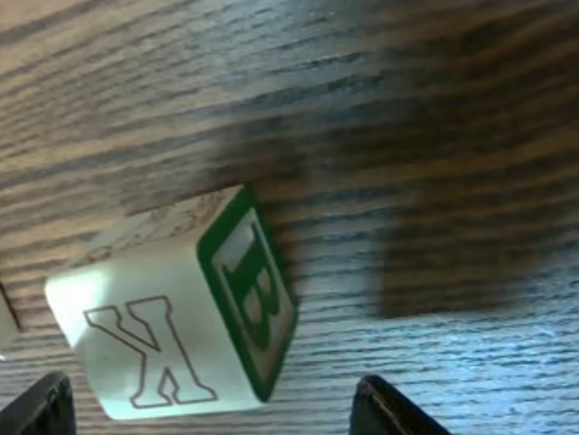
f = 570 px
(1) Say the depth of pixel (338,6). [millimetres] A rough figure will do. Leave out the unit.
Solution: 93
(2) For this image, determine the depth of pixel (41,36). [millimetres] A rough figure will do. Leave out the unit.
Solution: 106
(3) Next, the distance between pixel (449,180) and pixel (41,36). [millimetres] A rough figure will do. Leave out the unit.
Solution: 81
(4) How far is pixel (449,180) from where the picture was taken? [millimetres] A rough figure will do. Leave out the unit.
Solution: 101
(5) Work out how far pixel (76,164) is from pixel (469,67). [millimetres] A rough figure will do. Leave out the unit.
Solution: 77
